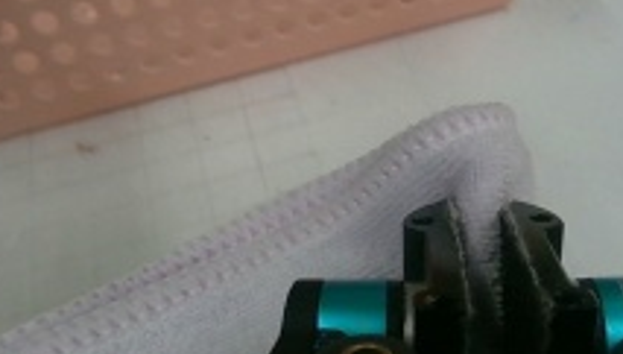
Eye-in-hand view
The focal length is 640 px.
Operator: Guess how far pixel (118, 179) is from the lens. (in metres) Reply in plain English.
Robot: About 0.287 m.
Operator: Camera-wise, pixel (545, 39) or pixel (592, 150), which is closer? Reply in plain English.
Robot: Pixel (592, 150).
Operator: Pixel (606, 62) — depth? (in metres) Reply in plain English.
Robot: 0.292 m from the camera.
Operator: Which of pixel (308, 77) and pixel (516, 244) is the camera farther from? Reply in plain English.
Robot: Pixel (308, 77) is more distant.
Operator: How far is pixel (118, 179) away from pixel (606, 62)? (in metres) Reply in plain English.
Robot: My estimate is 0.229 m.
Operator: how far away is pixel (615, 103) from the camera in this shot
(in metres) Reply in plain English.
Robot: About 0.275 m from the camera.
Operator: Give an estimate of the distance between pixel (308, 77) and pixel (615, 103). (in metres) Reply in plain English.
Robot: About 0.143 m apart.
